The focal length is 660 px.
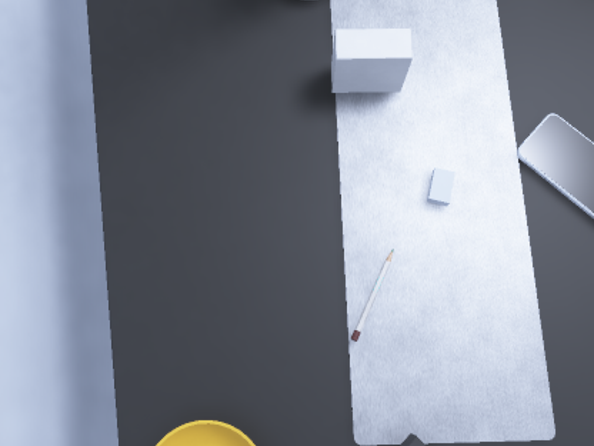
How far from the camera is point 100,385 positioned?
102.4cm

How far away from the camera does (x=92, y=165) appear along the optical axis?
1.144 m

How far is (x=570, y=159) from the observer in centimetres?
73.0

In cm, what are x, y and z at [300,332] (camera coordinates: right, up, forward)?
(0.3, -11.3, 69.9)

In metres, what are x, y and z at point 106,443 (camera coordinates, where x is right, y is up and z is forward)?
(-0.289, -0.332, 1.014)

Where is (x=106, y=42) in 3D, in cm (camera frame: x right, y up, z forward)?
(-23.0, 21.8, 77.5)

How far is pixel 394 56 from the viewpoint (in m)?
0.675

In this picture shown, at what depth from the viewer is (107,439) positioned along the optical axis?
102.4cm

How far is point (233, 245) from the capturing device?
2.360 feet

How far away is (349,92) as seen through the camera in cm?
75.5

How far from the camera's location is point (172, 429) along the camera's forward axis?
26.64 inches

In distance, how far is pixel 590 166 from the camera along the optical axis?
72.8 cm
